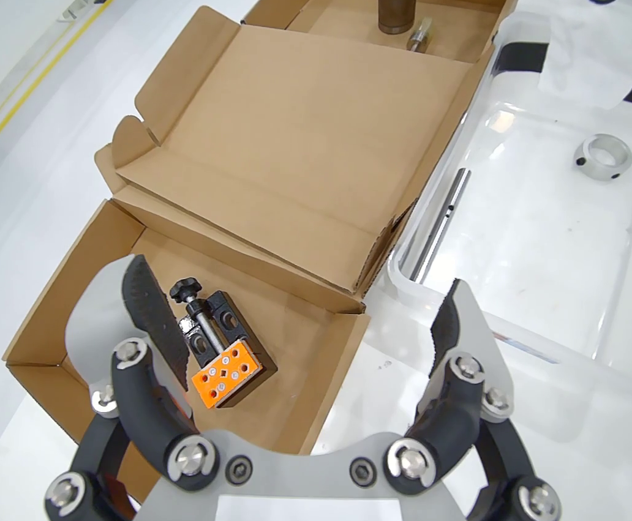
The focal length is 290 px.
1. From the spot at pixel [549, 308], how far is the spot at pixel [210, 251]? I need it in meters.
0.337 meters
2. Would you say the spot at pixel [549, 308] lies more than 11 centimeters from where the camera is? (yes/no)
Yes
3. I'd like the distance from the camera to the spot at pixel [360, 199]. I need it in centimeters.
28.3 centimeters
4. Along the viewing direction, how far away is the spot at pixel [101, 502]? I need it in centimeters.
6.0 centimeters
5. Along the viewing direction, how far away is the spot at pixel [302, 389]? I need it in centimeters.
27.8 centimeters
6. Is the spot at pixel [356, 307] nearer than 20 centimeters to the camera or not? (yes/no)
No
